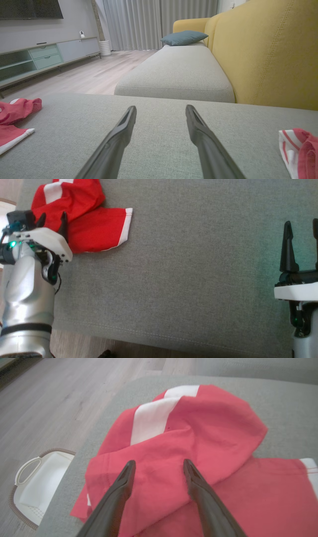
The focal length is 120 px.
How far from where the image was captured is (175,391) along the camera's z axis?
146mm

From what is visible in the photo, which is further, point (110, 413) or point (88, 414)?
point (88, 414)

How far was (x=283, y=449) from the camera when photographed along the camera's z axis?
0.138 meters

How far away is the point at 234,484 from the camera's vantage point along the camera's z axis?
0.117m

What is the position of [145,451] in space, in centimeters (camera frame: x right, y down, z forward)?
(-1.3, -0.2, 12.2)

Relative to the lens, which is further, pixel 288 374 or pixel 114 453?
pixel 288 374

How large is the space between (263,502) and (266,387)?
214mm

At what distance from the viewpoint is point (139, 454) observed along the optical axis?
0.123 metres

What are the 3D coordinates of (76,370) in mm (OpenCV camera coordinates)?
(-809, -810, 1145)

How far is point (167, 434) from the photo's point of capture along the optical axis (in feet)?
0.400

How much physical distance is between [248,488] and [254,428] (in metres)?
0.056

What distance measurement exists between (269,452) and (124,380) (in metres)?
1.075

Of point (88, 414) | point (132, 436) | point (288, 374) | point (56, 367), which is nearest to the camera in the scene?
point (132, 436)

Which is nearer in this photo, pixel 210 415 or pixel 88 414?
pixel 210 415

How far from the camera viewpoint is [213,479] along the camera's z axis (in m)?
0.099

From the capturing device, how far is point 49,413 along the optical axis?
2.768ft

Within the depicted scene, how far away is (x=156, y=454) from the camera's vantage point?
0.391 ft

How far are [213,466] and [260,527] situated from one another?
0.061 meters

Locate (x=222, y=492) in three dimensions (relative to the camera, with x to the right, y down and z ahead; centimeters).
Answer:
(6.0, 3.8, 11.4)

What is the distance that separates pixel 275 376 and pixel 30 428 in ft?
4.253

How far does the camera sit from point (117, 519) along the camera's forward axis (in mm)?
66

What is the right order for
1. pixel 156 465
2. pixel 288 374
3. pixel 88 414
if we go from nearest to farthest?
pixel 156 465
pixel 288 374
pixel 88 414

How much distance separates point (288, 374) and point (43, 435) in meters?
1.185
